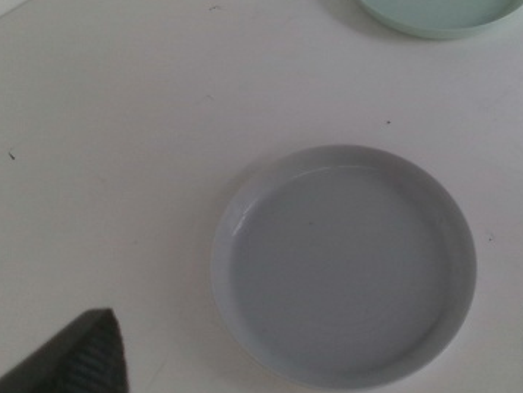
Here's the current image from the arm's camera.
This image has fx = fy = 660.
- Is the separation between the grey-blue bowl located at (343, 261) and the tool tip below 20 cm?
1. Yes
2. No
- 2.
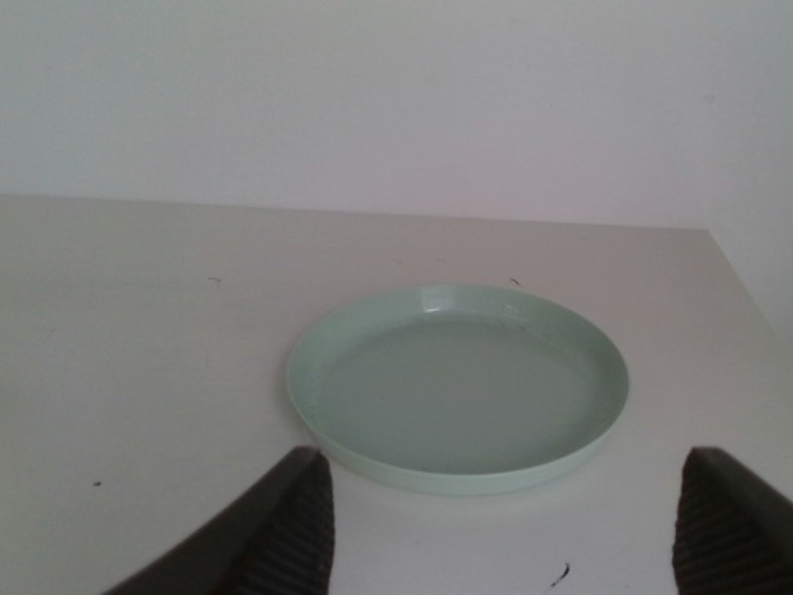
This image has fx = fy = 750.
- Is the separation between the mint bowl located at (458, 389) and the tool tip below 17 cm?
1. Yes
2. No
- 2.
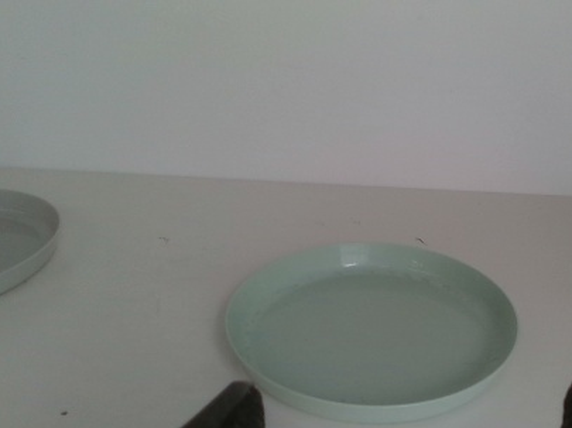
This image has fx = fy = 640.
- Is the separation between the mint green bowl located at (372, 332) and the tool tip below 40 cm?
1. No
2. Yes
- 2.
